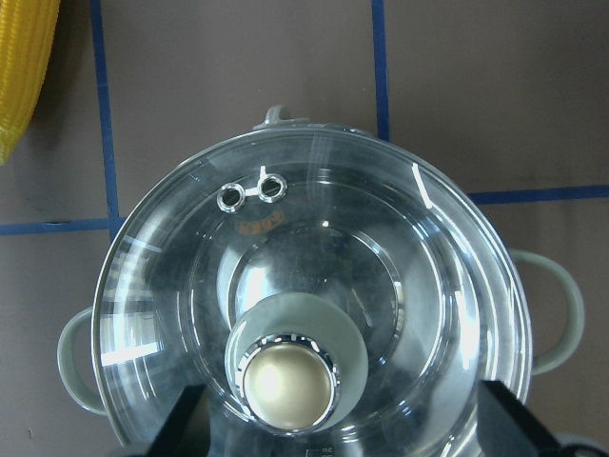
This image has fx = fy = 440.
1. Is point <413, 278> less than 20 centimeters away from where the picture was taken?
no
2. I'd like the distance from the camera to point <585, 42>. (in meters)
around 0.349 meters
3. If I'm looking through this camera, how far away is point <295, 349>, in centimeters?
around 19.1 centimeters
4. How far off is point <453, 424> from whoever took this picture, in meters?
around 0.260 meters
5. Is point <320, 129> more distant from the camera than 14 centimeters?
yes
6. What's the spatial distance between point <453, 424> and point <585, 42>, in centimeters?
around 30.9 centimeters
